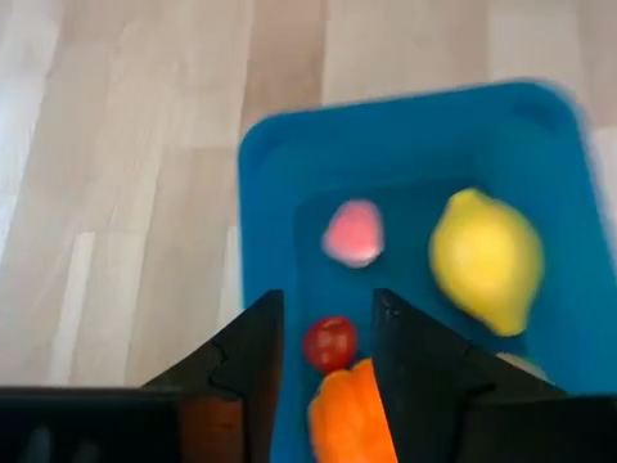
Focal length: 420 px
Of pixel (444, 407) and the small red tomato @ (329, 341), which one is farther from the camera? The small red tomato @ (329, 341) is deeper.
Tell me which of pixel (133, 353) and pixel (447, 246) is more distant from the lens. Pixel (133, 353), it's more distant.
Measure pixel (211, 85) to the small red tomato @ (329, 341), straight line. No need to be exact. The distance is about 17 cm.
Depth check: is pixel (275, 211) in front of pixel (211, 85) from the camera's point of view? Yes
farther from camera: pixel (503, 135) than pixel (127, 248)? No
